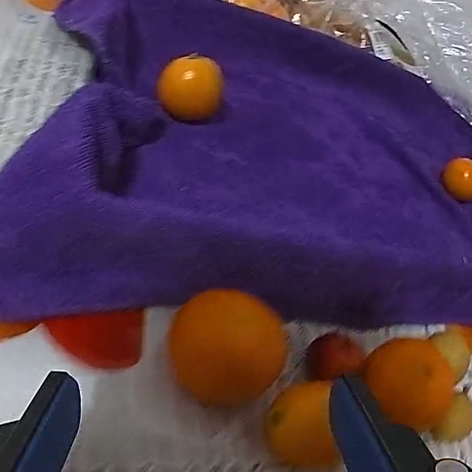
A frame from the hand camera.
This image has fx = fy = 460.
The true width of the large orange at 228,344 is 4.0 centimetres.
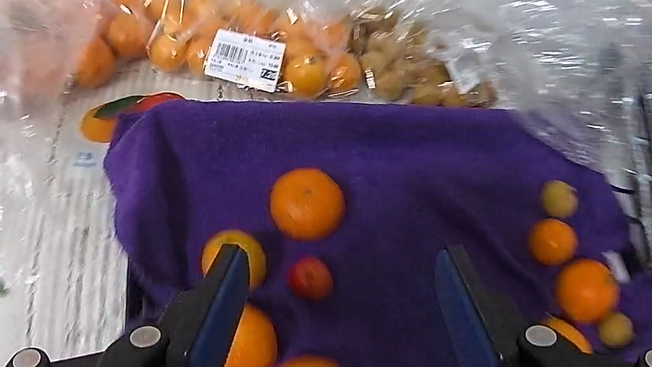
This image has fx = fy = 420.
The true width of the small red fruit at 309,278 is 2.5 centimetres.
